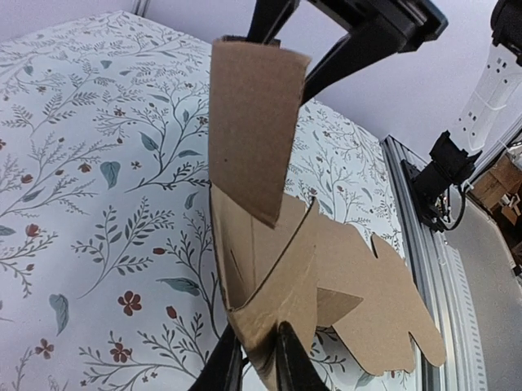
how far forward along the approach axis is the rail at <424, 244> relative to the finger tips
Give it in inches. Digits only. 10
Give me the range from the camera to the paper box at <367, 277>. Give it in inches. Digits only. 11
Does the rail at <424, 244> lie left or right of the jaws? right
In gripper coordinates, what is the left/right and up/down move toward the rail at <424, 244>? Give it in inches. right: 10 / down: 6
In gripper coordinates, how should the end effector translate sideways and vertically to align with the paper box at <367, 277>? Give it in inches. right: 5 / down: 4
